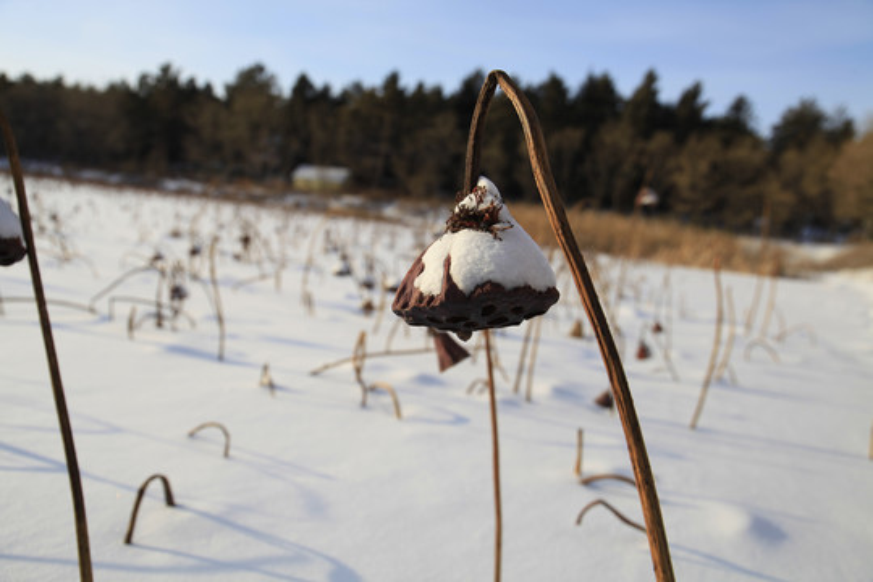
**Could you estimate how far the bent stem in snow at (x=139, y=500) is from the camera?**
Around 1.09 m.

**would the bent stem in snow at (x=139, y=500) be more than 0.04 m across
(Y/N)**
Y.

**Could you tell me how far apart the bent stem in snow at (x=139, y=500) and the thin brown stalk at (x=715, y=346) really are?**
Around 1.66 m.

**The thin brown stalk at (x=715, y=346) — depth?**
Around 1.83 m.

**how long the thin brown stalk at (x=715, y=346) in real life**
Around 0.53 m.

